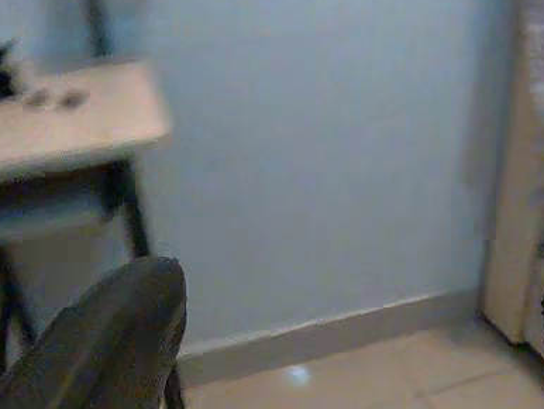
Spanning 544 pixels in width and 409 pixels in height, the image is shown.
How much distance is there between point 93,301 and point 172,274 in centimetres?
1.8

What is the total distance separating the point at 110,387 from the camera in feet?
0.228

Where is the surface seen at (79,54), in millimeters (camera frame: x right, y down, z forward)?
(-277, -216, 873)

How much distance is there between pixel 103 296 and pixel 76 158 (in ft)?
1.539

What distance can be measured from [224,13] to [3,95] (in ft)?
1.189

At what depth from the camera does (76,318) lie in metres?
0.077

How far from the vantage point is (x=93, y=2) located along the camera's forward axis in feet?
2.725

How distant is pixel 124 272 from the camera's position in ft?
0.298

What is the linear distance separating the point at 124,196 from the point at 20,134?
11.3 centimetres

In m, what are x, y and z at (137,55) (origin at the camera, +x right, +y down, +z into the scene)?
(-0.201, -0.223, 0.903)

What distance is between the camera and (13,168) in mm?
516

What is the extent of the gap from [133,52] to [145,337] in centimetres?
87.7

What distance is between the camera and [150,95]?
0.674 metres

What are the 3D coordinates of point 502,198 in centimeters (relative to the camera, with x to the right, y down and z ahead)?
(46.6, -1.3, 113.2)

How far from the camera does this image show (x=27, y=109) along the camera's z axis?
0.652 m

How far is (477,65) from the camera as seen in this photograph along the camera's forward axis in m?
1.032

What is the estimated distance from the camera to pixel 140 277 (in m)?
0.089
